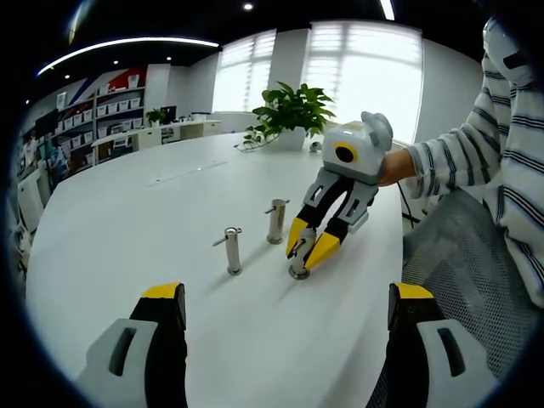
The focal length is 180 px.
Which is nearer to us in this shot, point (237, 260) or point (182, 139)?

Point (237, 260)

How far apart are point (238, 88) and point (232, 300) in real space, point to point? A rough figure will do. Spell it out.

Thirteen feet

Depth to point (386, 94), please. A rough figure will do. Spell it out.

Six feet

How far away does point (226, 62) sit from the point where this was shot? A rough figure will do. Spell it out.

Nine feet

Is point (232, 300) more than 0.3 feet from where the picture was taken? Answer yes or no.

Yes

Which lies at a shorter distance from the camera: point (238, 88) or point (222, 194)?

Point (222, 194)

